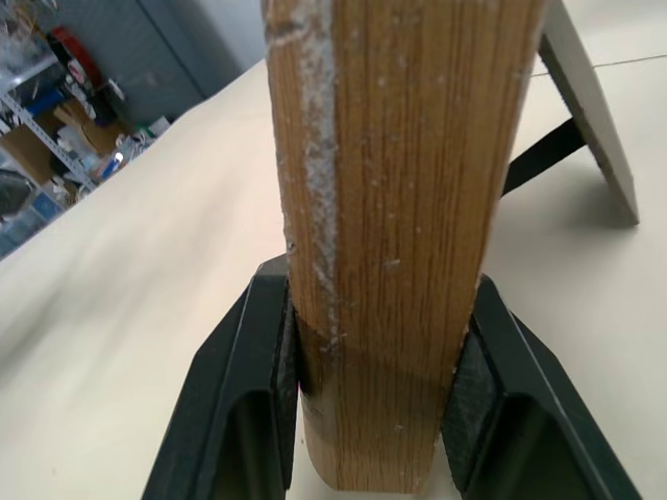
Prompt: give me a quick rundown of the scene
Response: A brown wooden piece sits between two black gripper jaws above a pale cream surface. A thin panel with a black strip behind it leans at the upper right. Cluttered shelving with boxes is blurred in the upper left background.

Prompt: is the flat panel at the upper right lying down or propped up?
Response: It's propped up at a slant.

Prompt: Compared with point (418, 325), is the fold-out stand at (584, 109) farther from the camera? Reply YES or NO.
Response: YES

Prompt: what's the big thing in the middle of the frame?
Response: It's a brown wooden piece with visible grain and a worn, whitish scuffed strip along one edge.

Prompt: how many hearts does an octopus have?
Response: An octopus has three hearts.

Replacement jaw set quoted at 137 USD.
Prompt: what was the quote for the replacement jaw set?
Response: 137 USD

